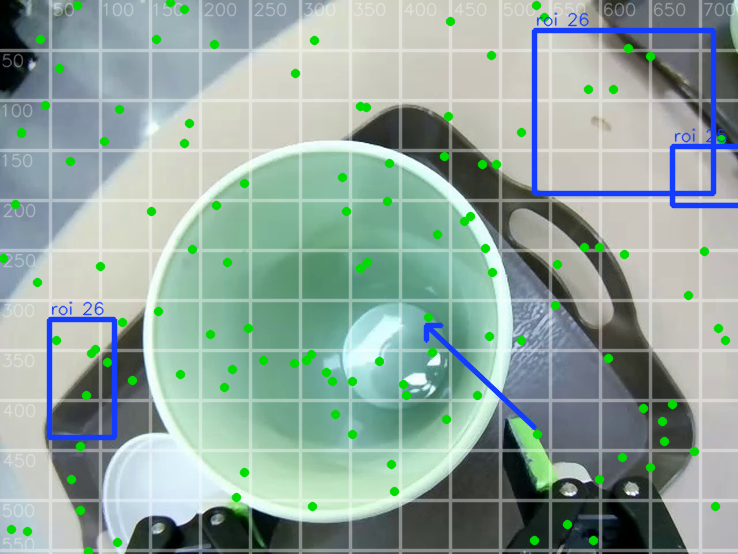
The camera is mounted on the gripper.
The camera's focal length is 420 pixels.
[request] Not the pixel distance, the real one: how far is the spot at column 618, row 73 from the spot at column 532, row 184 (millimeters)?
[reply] 148mm.
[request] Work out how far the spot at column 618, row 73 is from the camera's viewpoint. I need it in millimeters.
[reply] 269mm.
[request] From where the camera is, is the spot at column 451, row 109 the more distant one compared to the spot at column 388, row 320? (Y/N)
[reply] Y.
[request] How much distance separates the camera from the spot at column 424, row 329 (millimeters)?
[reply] 197mm.
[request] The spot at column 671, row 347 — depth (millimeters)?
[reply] 229mm.
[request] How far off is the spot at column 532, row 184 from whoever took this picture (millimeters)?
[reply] 255mm.
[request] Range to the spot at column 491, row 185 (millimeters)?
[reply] 255mm.
